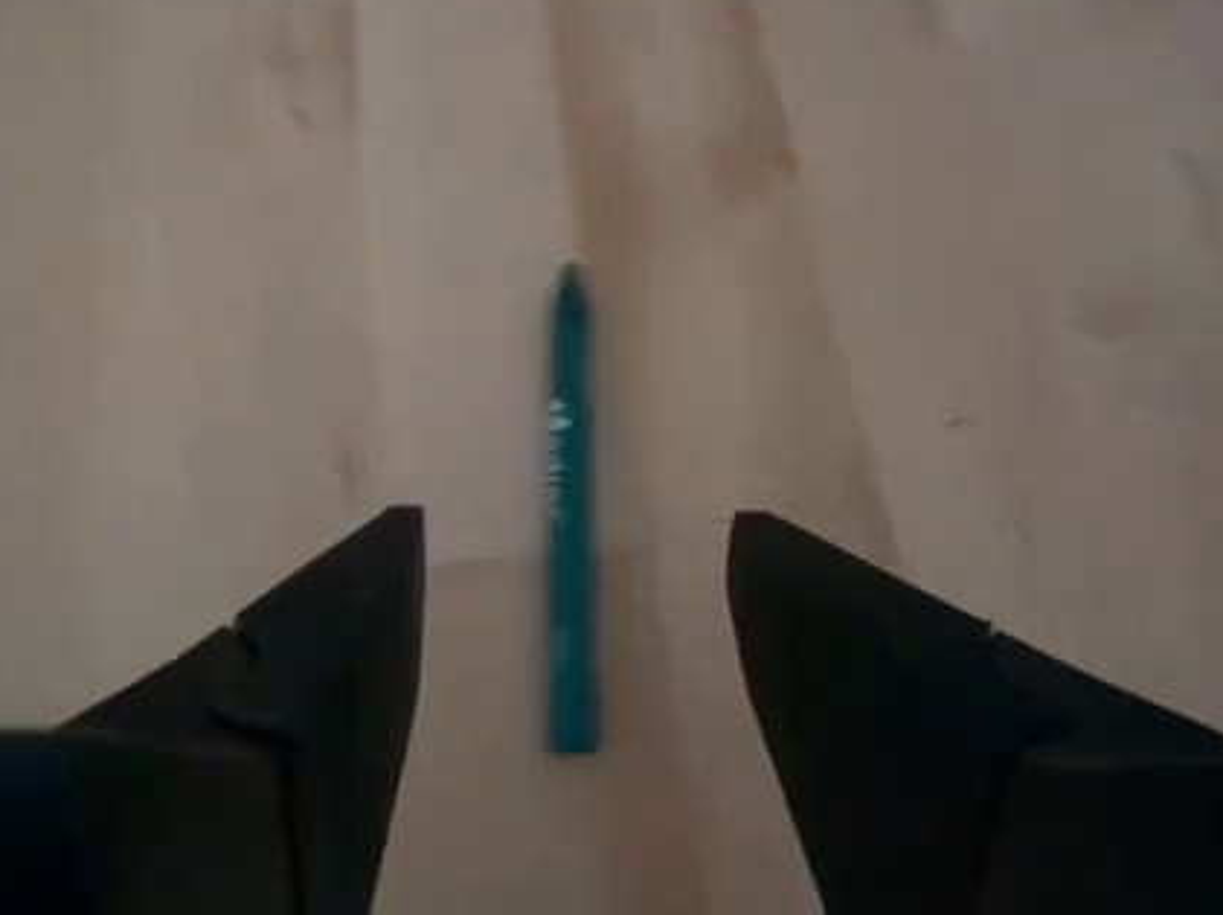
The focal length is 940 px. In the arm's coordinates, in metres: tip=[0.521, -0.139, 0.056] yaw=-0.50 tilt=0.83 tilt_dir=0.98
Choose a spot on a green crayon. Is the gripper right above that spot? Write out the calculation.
Green crayon: at (570, 524)
Spot straight below the gripper: (538, 667)
Error right in the picture ≈ 0.006 m
Error up in the picture ≈ 0.025 m
Picture right, in the arm's axes = (cos(yaw), sin(yaw)) = (cos(-0.50), sin(-0.50)) = (0.878, -0.479)
Picture up, in the arm's axes = (-sin(yaw), cos(yaw)) = (0.479, 0.878)
Move = error right * picture right + error up * picture up = 0.006 * (0.878, -0.479) + 0.025 * (0.479, 0.878) = (0.017, 0.019) m
Target = tip + move = (0.521, -0.139) + (0.017, 0.019) = (0.538, -0.120) m
Length of the move = sqrt(0.017^2 + 0.019^2) = 0.025 m
Lined up (within 0.02 m)? 0.025 >= 0.02, so no
